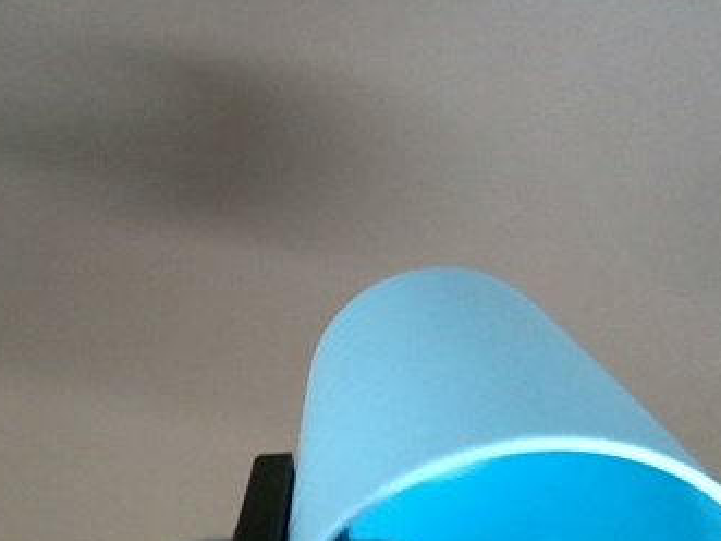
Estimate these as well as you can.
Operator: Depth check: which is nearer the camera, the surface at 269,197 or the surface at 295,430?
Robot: surface at 269,197
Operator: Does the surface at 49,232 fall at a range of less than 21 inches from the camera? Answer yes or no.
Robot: yes
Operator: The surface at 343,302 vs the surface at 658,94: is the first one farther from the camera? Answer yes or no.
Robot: yes
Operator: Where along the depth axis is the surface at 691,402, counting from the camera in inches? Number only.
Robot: 16.0
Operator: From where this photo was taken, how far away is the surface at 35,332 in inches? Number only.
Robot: 16.0
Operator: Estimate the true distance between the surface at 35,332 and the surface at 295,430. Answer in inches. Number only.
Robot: 5.3
